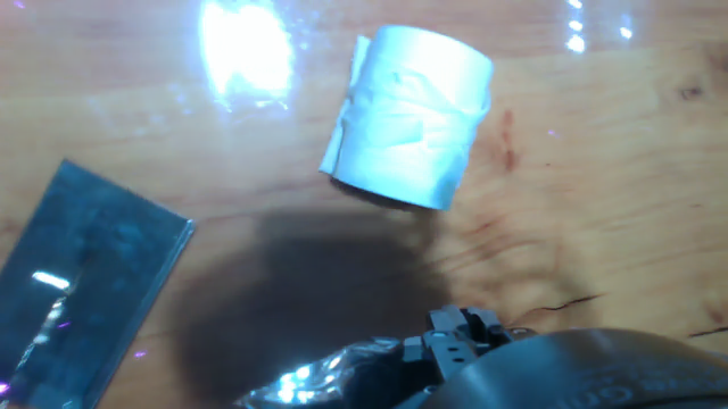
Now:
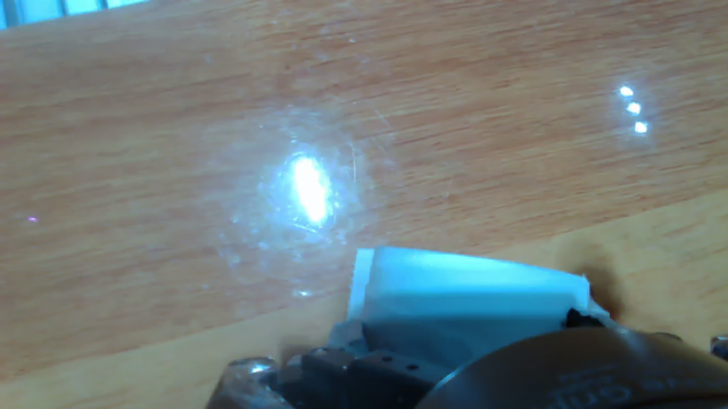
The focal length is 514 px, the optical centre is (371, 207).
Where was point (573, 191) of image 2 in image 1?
[501, 36]
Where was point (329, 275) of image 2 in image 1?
[333, 70]
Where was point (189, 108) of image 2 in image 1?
out of view
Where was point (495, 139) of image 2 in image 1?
out of view
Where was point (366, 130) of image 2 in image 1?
out of view
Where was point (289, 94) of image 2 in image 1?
out of view
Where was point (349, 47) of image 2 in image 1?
out of view
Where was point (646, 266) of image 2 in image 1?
[538, 93]
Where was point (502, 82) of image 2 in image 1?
out of view
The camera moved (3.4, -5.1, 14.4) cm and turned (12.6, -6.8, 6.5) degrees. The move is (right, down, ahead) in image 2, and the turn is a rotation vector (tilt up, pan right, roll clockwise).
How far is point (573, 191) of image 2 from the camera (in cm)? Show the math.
Match in image 1: (501, 36)
Lens distortion: small
Without the rotation = (501, 36) rotated by (-12.6, 6.8, -6.5) degrees = (546, 134)
Shift in y = 134 - 191 = -57 px
Pixels from centre = 134 - 207 = -73 px
Depth = (focal length * move down - pixels from centre * move ahead) / shift = (514 * (-5.1) - (-73) * 14.4) / (-57) = (-2621.4 - (-1051.2)) / (-57) = -1570.2 / (-57) = 27.5 cm
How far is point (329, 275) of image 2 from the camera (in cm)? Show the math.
Match in image 1: (333, 70)
Lens distortion: small
Without the rotation = (333, 70) rotated by (-12.6, 6.8, -6.5) degrees = (386, 188)
Shift in y = 188 - 275 = -87 px
Pixels from centre = 188 - 207 = -19 px
Depth = (focal length * move down - pixels from centre * move ahead) / shift = (514 * (-5.1) - (-19) * 14.4) / (-87) = (-2621.4 - (-273.6)) / (-87) = -2347.8 / (-87) = 27.0 cm
